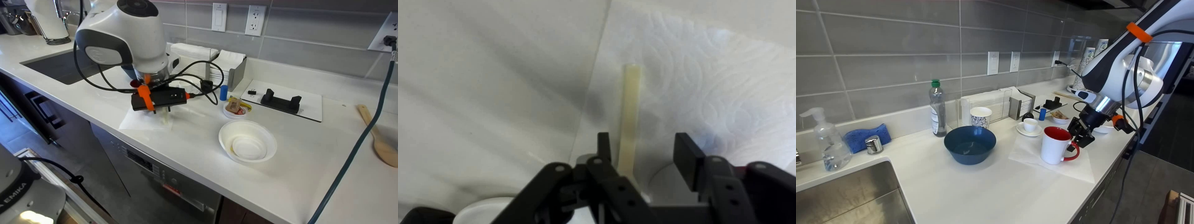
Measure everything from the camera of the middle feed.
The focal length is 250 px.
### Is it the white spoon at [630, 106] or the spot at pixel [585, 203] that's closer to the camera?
the spot at pixel [585, 203]

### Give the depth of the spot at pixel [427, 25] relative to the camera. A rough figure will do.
15 cm

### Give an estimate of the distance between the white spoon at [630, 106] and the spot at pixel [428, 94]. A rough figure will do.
14 cm

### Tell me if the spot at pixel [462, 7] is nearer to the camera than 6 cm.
no

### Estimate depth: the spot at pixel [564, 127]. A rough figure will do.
19 cm

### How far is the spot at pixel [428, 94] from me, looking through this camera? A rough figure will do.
18 cm

